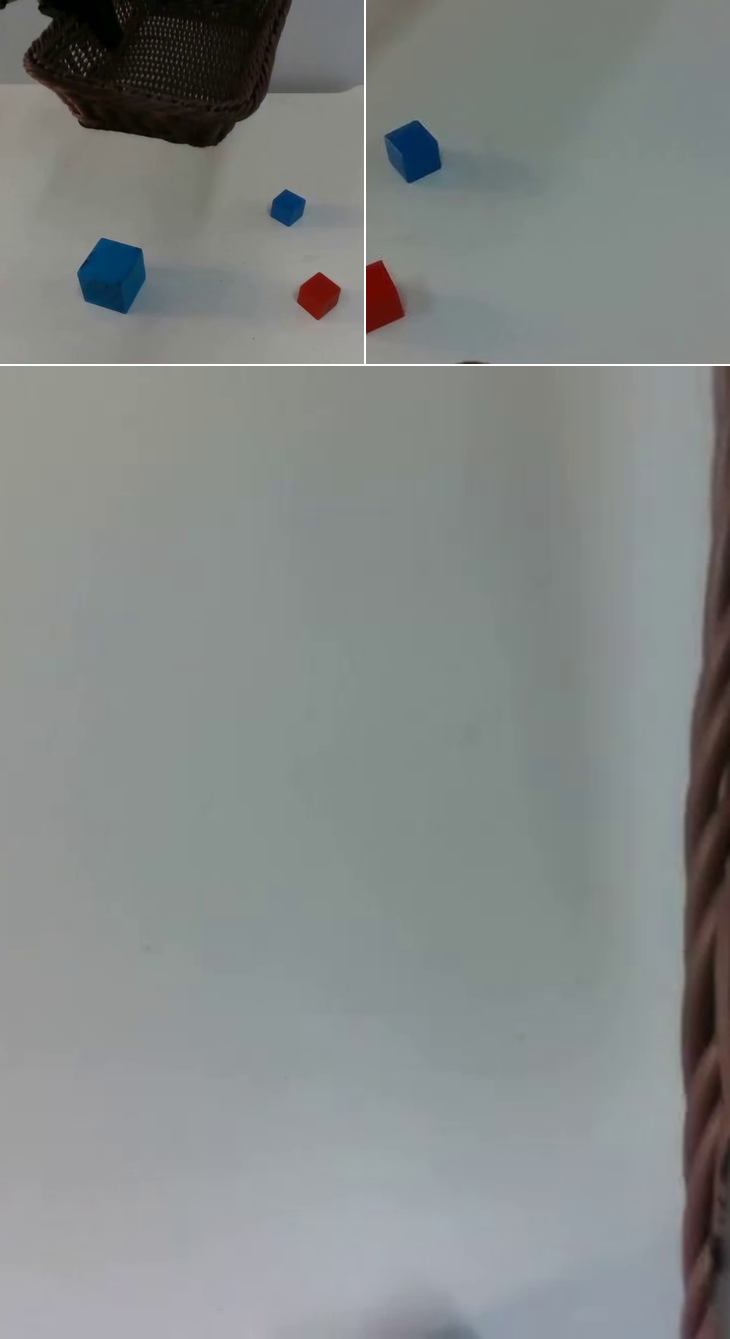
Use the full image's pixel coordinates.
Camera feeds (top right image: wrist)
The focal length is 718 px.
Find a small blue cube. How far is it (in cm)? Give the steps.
Position in the image: (412, 149)
Edge pixels: (401, 127), (425, 176)
Apparent span = √((425 - 401)² + (176 - 127)²) = 55 px
Physical span ≈ 4.0 cm
Depth = focal length × physical span / apparent span = 718 × 4.0 / 55 = 52.2 cm
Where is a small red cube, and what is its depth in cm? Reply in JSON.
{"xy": [372, 296], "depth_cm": 43.9}
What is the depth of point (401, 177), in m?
0.54
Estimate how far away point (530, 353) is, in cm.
43.9
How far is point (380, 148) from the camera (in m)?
0.56
